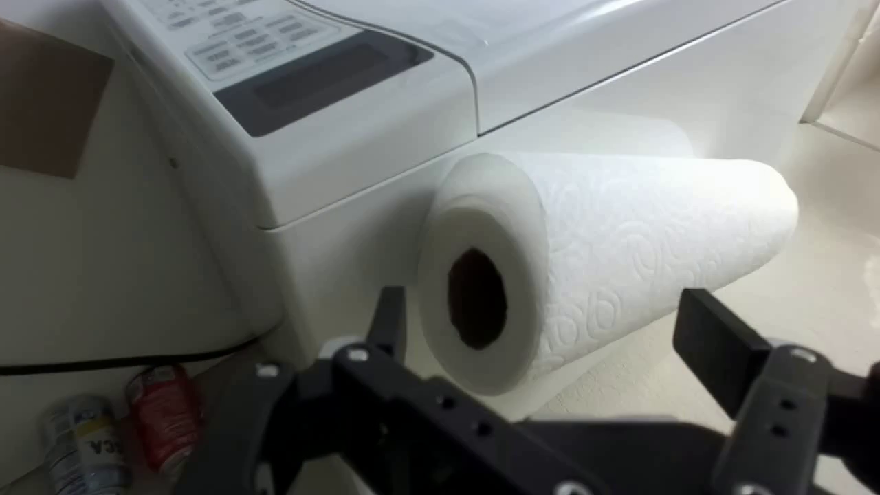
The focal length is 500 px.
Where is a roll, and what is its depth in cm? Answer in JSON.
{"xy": [573, 238], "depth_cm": 20.0}
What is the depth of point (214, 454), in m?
0.085
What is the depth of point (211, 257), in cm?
53.5
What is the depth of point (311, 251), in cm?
20.8
